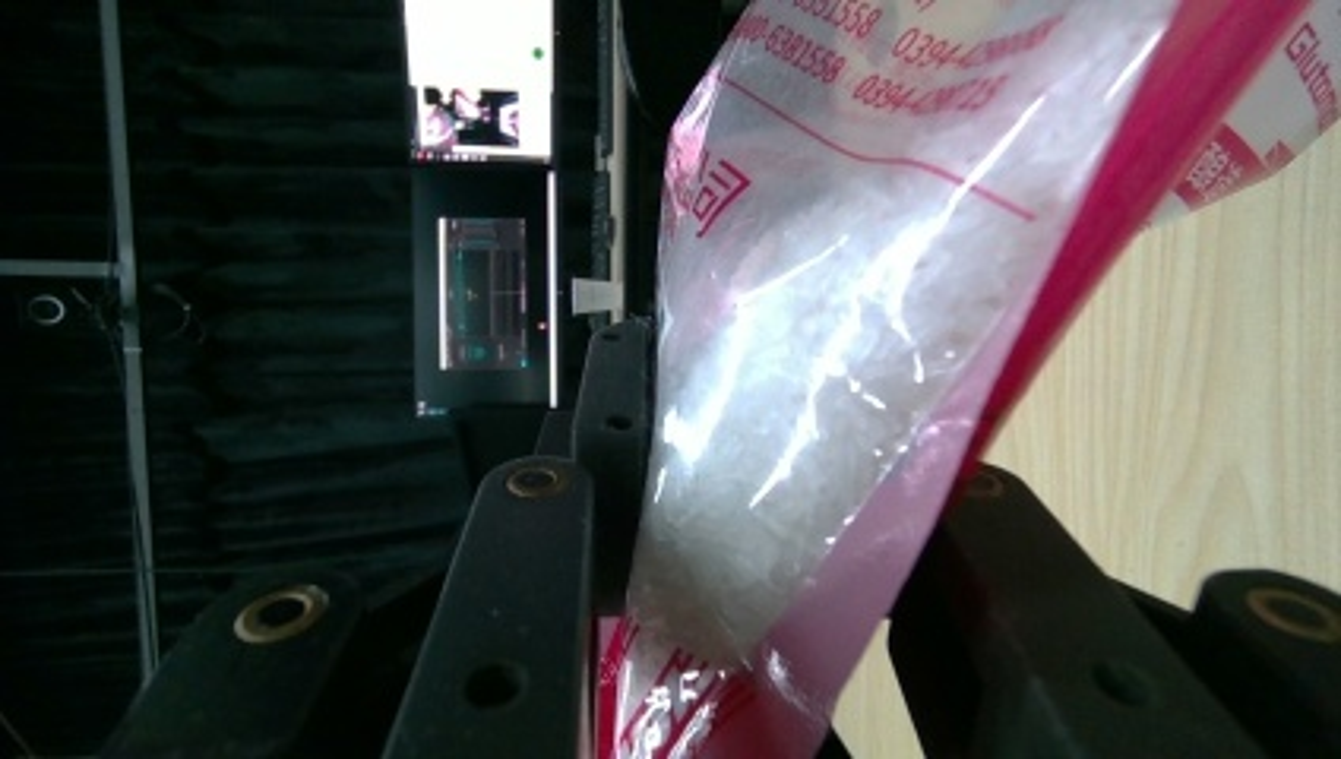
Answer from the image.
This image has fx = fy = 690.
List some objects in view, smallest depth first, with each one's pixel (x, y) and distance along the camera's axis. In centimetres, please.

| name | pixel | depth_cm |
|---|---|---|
| computer monitor | [479, 74] | 174.0 |
| computer monitor | [485, 305] | 178.6 |
| black curtain | [270, 178] | 198.6 |

